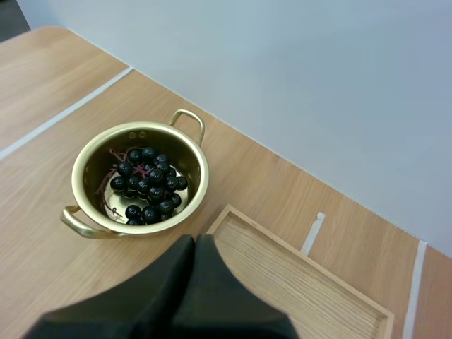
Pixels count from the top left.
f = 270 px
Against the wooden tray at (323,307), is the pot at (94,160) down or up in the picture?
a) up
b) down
a)
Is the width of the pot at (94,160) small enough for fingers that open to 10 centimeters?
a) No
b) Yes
a)
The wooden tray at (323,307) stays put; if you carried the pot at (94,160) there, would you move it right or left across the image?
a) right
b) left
a)
